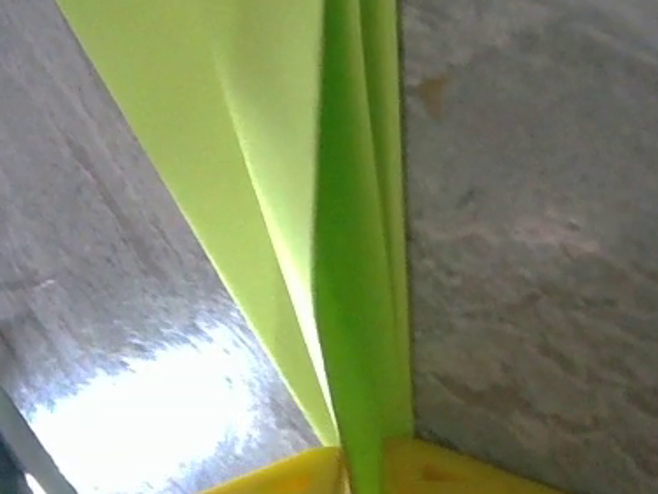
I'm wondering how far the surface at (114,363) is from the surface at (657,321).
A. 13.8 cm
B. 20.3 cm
A.

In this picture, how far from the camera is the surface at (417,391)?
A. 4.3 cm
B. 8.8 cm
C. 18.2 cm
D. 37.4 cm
B.

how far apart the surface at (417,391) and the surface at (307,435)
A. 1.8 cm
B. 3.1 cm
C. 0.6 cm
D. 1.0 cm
B.

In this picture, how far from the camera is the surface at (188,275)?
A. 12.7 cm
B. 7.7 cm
A.

